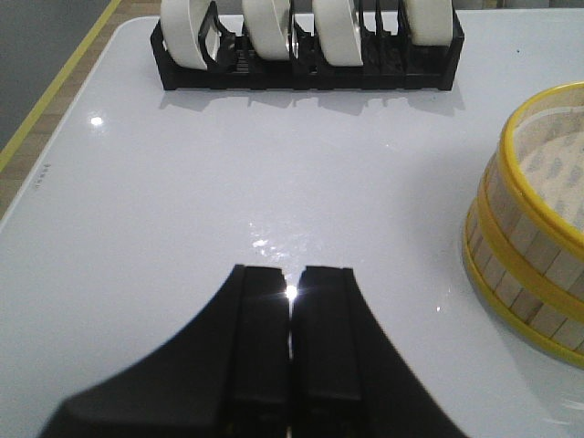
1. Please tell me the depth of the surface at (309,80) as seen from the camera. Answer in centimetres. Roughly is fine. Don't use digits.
Sixty-two centimetres.
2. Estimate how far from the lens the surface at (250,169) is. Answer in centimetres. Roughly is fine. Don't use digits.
Fifty-three centimetres.
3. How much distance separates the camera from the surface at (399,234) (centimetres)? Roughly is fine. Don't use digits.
Forty-six centimetres.
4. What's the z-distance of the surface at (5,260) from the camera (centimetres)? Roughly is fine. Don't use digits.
Forty-five centimetres.
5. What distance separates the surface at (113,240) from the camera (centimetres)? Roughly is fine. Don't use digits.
Forty-seven centimetres.
